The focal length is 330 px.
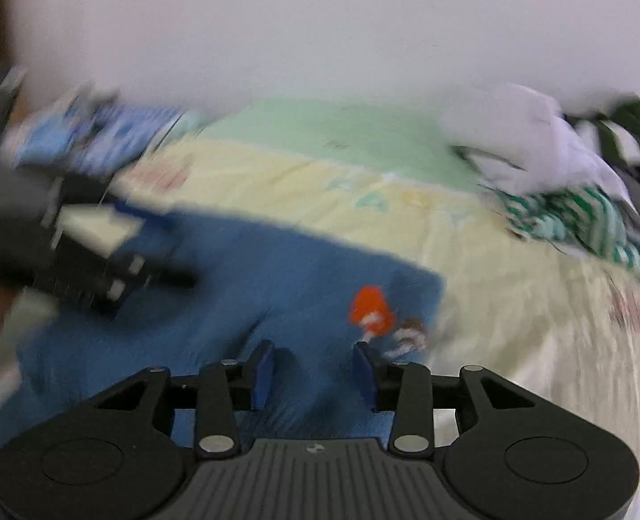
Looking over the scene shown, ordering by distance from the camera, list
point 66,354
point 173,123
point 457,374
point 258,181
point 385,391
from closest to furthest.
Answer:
1. point 385,391
2. point 66,354
3. point 457,374
4. point 258,181
5. point 173,123

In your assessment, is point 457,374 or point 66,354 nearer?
point 66,354

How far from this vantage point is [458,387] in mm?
80

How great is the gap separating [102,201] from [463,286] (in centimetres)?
28.0

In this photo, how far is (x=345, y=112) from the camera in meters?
0.574

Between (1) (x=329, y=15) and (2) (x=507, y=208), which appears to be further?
(1) (x=329, y=15)

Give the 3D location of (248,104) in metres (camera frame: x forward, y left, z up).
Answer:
(0.678, 0.159, 0.348)

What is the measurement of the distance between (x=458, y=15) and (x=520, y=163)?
282 millimetres

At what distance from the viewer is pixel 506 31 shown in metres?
0.367

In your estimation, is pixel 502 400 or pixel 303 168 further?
pixel 303 168

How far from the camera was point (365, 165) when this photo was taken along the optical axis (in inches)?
16.48

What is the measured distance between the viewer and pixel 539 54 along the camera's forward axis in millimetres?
360

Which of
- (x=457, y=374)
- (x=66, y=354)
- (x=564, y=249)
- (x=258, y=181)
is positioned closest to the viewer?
(x=66, y=354)

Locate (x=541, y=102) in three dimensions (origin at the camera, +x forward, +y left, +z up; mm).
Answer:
(307, -270, 194)

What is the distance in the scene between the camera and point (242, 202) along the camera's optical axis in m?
0.349

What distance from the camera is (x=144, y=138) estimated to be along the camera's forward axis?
1.860ft

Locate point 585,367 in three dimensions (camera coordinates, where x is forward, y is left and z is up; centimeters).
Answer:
(18.9, -20.9, -8.3)

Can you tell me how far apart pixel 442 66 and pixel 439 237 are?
346mm

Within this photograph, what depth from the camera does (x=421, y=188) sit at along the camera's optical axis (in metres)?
0.377

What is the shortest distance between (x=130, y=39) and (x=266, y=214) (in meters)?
0.834

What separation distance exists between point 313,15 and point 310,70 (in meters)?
0.114

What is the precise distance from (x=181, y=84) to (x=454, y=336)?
0.838 meters

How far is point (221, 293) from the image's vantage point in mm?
175
